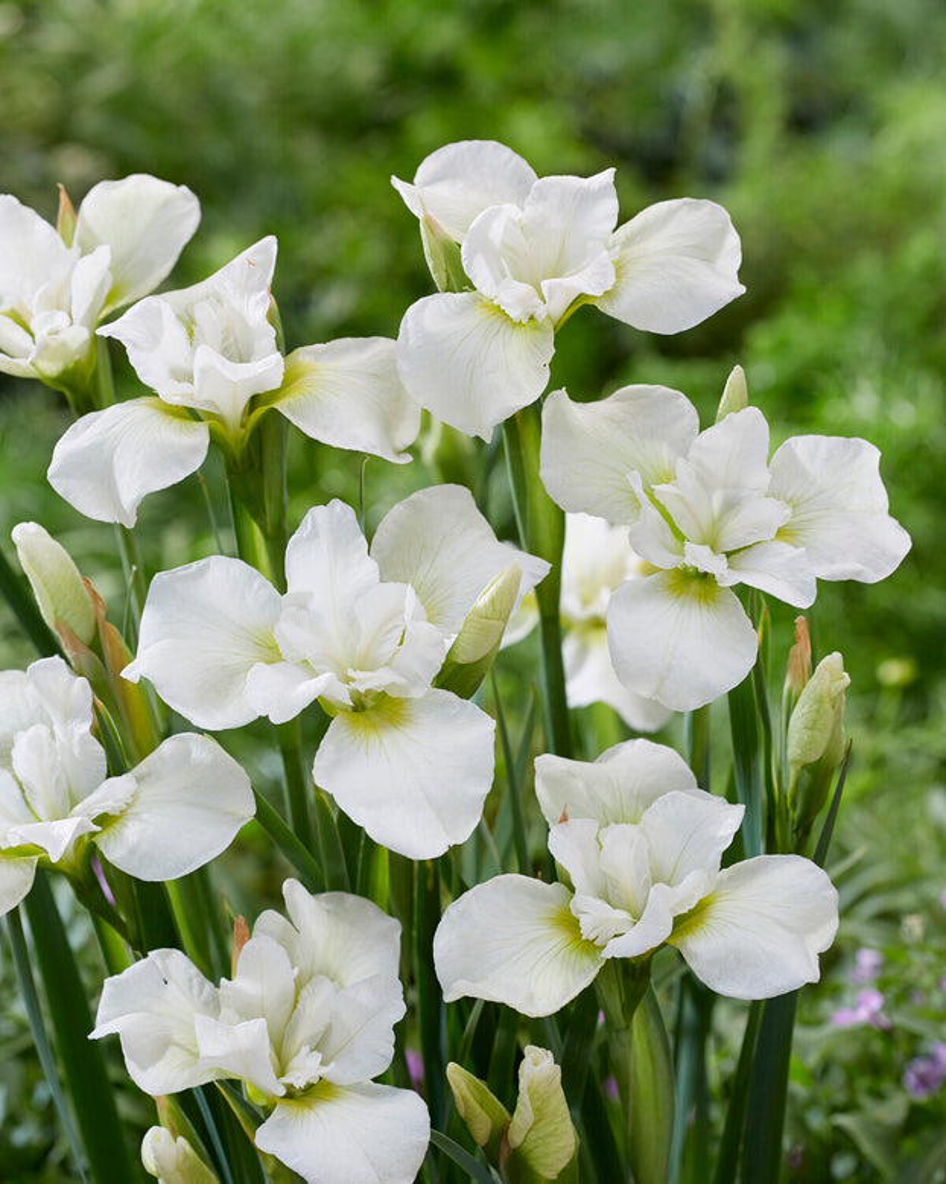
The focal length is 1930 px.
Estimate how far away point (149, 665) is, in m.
0.40
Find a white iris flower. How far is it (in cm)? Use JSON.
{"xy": [347, 656], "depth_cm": 41.5}
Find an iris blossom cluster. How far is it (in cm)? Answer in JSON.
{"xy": [634, 892], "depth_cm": 42.0}
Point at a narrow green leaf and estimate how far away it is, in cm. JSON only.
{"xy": [428, 988], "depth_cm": 46.9}
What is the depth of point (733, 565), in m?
0.43
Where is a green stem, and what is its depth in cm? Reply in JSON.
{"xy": [546, 547], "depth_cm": 45.9}
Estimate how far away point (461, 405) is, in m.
0.42
